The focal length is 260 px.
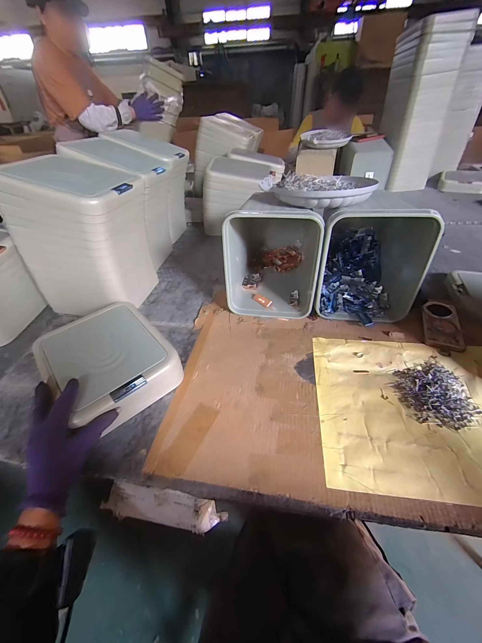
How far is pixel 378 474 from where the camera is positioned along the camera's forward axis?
0.39 metres

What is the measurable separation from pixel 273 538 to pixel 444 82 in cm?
176.8

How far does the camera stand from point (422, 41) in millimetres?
1077

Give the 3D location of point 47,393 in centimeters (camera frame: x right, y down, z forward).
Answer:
(-32.7, 12.1, 43.8)

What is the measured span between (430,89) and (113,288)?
1.56 meters

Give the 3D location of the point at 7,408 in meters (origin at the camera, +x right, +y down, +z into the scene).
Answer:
(-0.461, 0.172, 0.511)

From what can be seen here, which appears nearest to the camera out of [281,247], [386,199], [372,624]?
[372,624]

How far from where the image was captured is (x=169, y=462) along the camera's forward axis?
0.41m

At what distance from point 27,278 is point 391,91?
1764 mm

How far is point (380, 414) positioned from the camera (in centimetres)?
46.1

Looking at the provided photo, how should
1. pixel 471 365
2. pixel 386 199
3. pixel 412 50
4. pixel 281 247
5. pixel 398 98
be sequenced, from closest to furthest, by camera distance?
pixel 471 365
pixel 386 199
pixel 281 247
pixel 412 50
pixel 398 98

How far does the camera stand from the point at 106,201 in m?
0.53

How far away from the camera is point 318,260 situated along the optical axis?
0.56 metres

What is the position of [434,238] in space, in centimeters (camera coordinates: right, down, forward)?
(38.2, -16.5, 51.2)

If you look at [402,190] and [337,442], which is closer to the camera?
[337,442]

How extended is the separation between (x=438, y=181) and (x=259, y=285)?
1.44 m

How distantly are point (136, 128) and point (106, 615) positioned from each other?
215.9 centimetres

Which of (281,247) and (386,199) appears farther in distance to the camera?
(281,247)

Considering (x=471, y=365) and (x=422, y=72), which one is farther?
(x=422, y=72)

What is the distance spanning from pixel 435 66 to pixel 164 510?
2.08 meters

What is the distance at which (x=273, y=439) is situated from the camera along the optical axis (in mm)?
434

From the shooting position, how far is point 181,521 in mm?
900

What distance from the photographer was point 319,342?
0.59 metres
